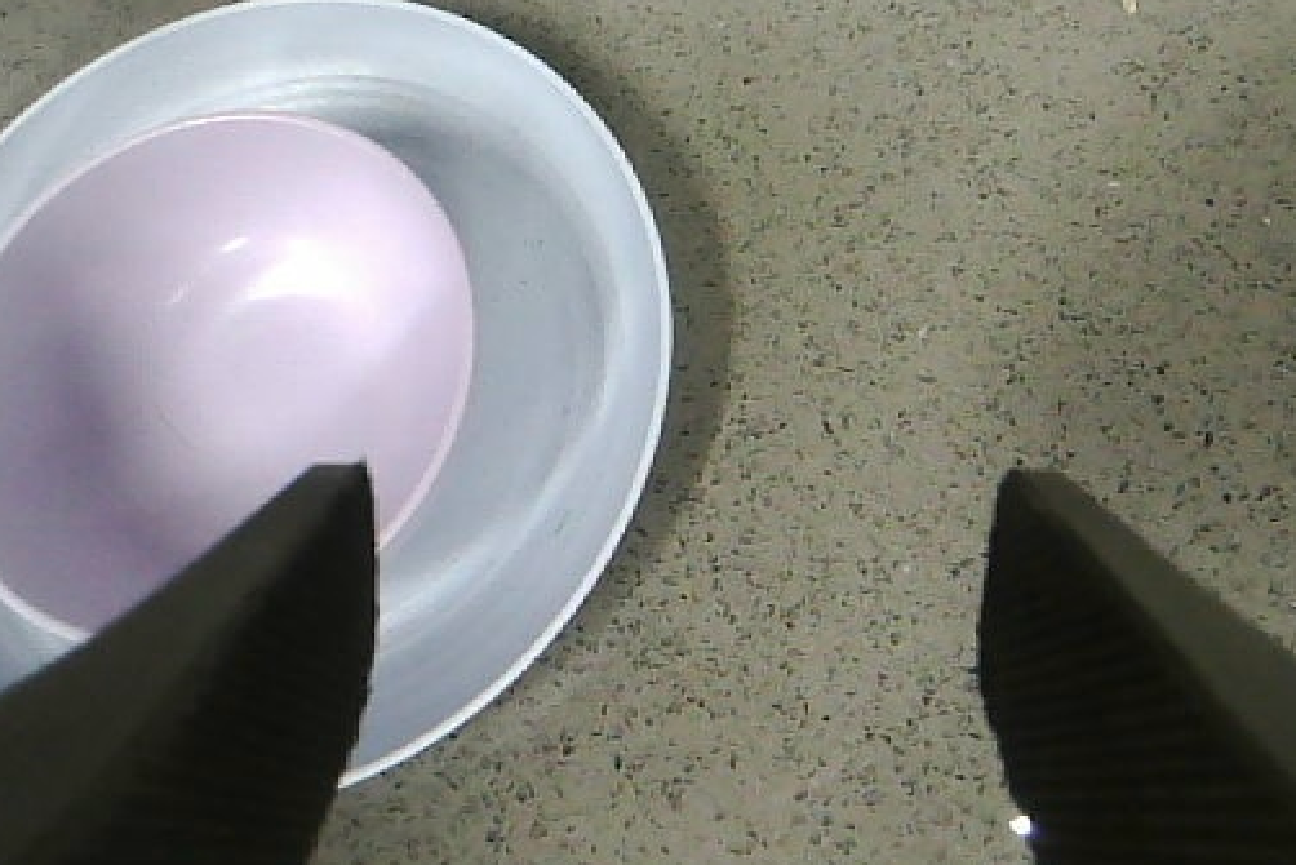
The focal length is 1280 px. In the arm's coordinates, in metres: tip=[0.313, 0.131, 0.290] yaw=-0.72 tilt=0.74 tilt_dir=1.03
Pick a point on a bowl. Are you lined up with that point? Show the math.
Bowl: pixel (228, 305)
Going straight down, the gripper lands at: (801, 668)
Gap right in the picture: about -0.162 m
Gap up in the picture: about 0.097 m
Picture right, in the arm's axes = (cos(yaw), sin(yaw)) = (cos(-0.72), sin(-0.72)) = (0.752, -0.659)
Picture up, in the arm's axes = (-sin(yaw), cos(yaw)) = (0.659, 0.752)
Move = gap right * picture right + gap up * picture up = -0.162 * (0.752, -0.659) + 0.097 * (0.659, 0.752) = (-0.058, 0.180) m
Target = tip + move = (0.313, 0.131) + (-0.058, 0.180) = (0.255, 0.311) m
Distance to move = sqrt((-0.058)^2 + 0.180^2) = 0.189 m
Lined up (within 0.02 m)? 0.189 >= 0.02, so no
